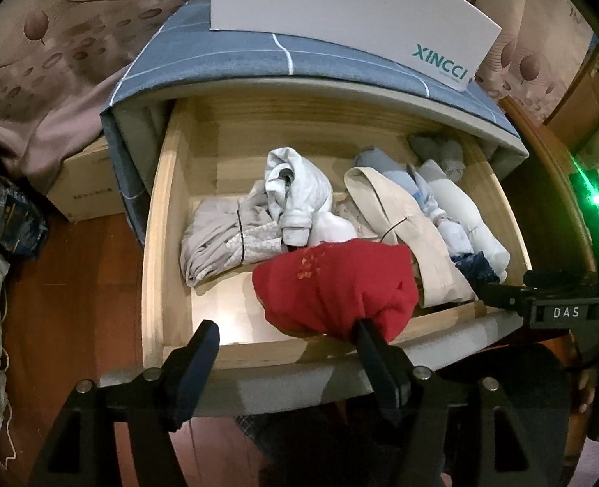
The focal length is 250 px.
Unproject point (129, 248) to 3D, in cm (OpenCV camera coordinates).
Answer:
(-42.1, 0.8, 52.6)

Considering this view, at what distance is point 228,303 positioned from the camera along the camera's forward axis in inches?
8.59

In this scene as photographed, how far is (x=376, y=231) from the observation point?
9.03 inches

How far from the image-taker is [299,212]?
0.19 meters

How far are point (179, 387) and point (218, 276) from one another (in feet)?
0.55

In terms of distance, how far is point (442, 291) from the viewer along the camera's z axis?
189mm

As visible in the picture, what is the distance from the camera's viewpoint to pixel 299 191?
18.9cm

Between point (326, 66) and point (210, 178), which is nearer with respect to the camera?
point (326, 66)

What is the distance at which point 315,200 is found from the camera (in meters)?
0.20

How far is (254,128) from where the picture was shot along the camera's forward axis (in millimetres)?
313

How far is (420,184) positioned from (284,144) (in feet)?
0.58

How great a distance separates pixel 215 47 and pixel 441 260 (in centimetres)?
26.7

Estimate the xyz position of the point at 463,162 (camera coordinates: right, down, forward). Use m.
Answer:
(0.257, -0.128, 0.320)

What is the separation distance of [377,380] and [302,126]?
33.3cm

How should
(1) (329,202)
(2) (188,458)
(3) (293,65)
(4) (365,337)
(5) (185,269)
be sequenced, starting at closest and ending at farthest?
(4) (365,337) → (3) (293,65) → (5) (185,269) → (1) (329,202) → (2) (188,458)

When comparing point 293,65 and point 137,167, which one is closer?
point 293,65

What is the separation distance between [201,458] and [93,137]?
0.72 meters

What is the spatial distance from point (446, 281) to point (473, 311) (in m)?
0.04

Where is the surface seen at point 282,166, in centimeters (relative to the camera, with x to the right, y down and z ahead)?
(-1.3, -6.1, 19.2)

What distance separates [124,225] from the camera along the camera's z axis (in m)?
0.55

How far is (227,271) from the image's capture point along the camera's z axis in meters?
0.23

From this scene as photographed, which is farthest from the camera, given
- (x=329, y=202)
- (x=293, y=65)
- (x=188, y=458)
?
(x=188, y=458)
